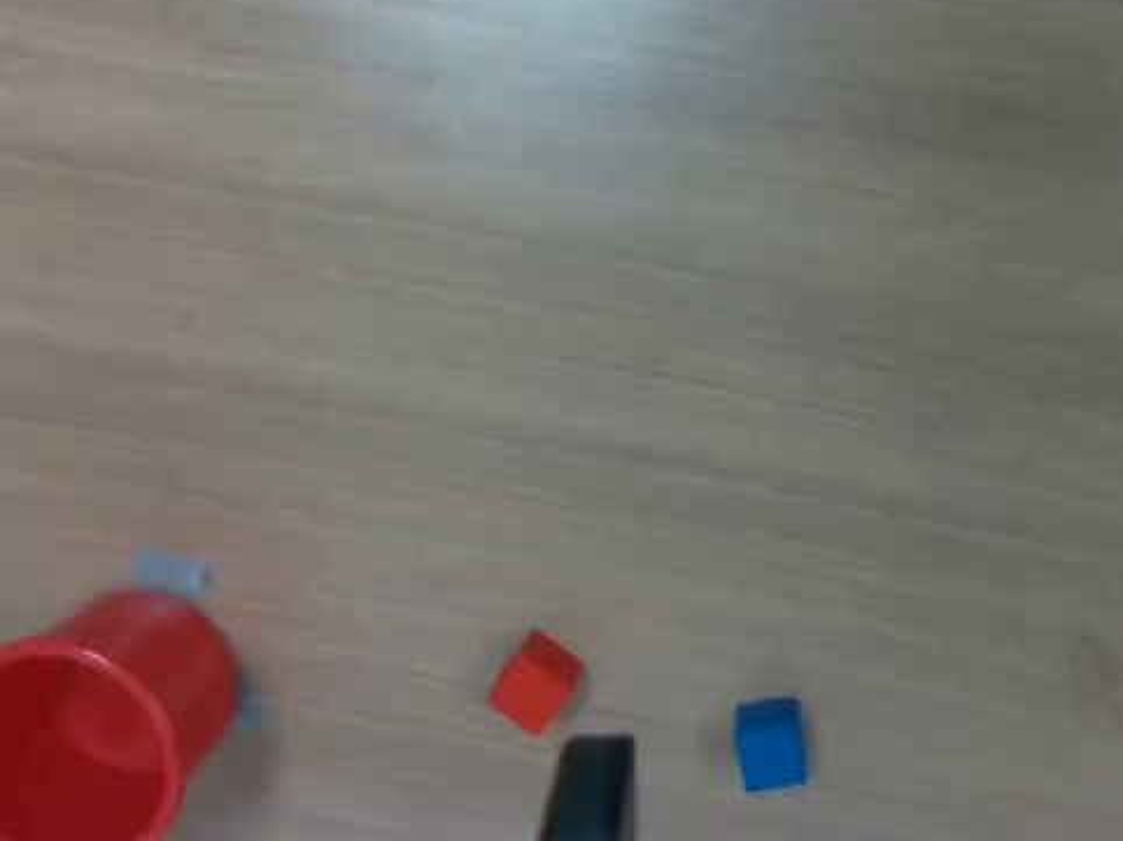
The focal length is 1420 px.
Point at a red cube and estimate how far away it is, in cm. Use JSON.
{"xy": [537, 683], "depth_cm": 55.9}
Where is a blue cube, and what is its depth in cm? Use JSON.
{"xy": [770, 725], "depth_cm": 56.1}
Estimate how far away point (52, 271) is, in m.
0.569
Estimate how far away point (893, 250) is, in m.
0.548
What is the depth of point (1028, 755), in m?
0.580
